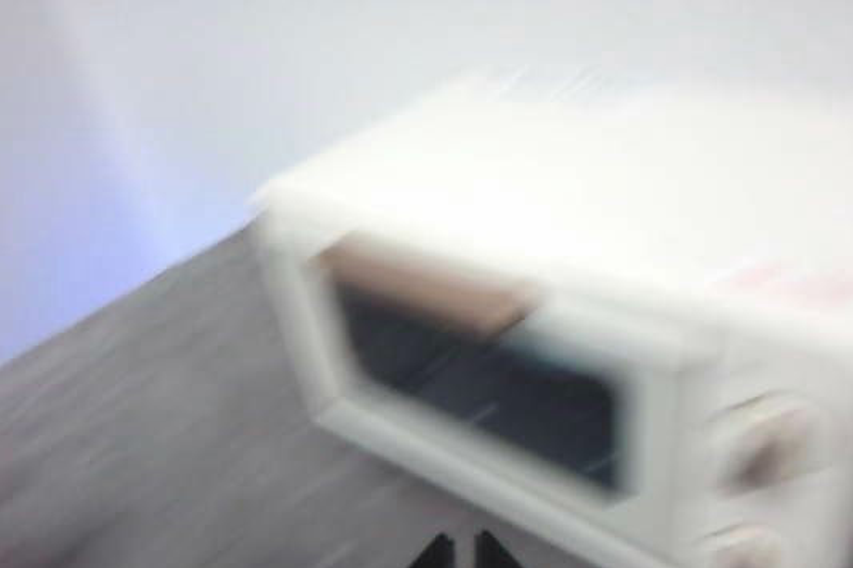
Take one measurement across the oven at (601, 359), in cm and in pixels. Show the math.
Actual size ≈ 28.6 cm
Endpoints: (590, 563), (616, 91)
Size in pixels = √((616 − 590)² + (563 − 91)²) = 473 px
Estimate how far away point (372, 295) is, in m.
0.362
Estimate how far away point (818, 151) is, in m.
0.353
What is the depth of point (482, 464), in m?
0.436
